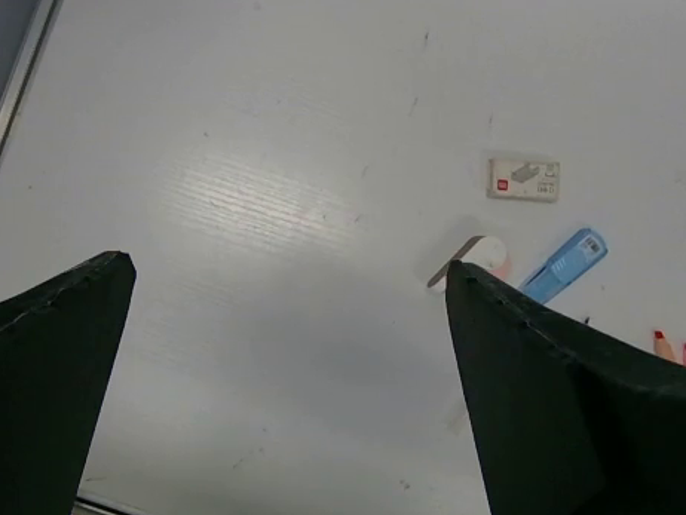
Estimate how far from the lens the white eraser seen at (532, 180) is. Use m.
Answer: approx. 0.461 metres
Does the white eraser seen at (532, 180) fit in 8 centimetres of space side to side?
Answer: yes
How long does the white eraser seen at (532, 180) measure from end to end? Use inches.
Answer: approx. 2.2 inches
